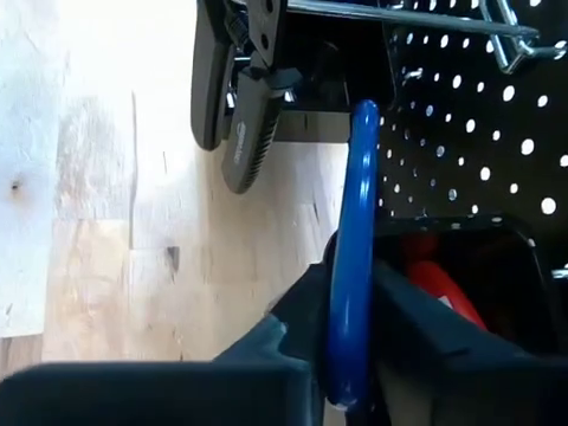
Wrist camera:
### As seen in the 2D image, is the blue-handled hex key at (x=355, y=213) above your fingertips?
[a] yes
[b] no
[a] yes

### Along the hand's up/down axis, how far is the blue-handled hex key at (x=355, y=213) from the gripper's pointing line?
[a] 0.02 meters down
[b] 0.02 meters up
[b] 0.02 meters up

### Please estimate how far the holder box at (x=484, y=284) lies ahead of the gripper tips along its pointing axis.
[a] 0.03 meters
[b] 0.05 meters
[a] 0.03 meters

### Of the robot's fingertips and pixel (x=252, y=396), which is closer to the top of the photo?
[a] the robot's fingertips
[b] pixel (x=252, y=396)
[a] the robot's fingertips

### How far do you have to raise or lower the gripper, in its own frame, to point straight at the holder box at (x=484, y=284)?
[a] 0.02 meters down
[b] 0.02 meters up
[a] 0.02 meters down

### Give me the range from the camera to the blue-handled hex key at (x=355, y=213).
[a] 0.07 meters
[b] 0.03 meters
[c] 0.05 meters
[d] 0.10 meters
[d] 0.10 meters

